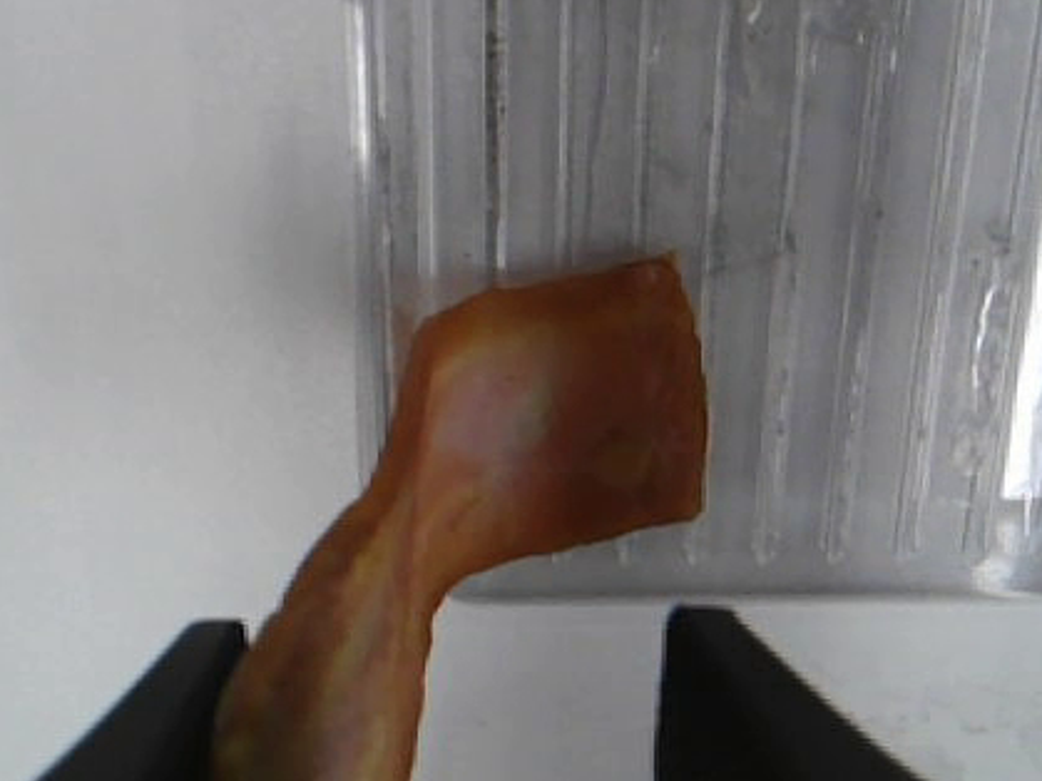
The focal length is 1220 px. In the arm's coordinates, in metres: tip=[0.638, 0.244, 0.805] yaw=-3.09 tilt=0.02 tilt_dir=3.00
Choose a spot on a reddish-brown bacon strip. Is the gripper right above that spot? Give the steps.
Reddish-brown bacon strip: at (503, 443)
Where the gripper would land: (434, 452)
Error right in the image ≈ 0.011 m
Error up in the image ≈ -0.003 m
Image right, in the arm's axes = (cos(yaw), sin(yaw)) = (cos(-3.09), sin(-3.09)) = (-0.999, -0.052)
Image up, in the arm's axes = (-sin(yaw), cos(yaw)) = (0.052, -0.999)
Move = error right * image right + error up * image up = 0.011 * (-0.999, -0.052) + (-0.003) * (0.052, -0.999) = (-0.011, 0.002) m
Target = tip + move = (0.638, 0.244) + (-0.011, 0.002) = (0.627, 0.246) m
Distance to move = sqrt((-0.011)^2 + 0.002^2) = 0.011 m
Lined up (within 0.02 m)? 0.011 < 0.02, so yes
